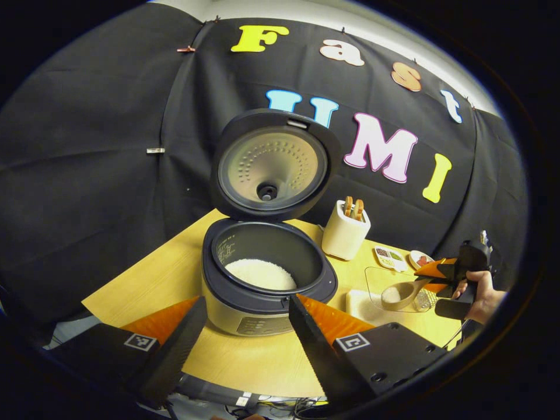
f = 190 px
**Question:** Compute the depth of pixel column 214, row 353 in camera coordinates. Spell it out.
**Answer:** eight inches

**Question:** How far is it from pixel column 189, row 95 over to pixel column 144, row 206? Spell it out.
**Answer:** twenty-eight inches

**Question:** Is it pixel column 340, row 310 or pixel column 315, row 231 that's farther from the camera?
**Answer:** pixel column 315, row 231

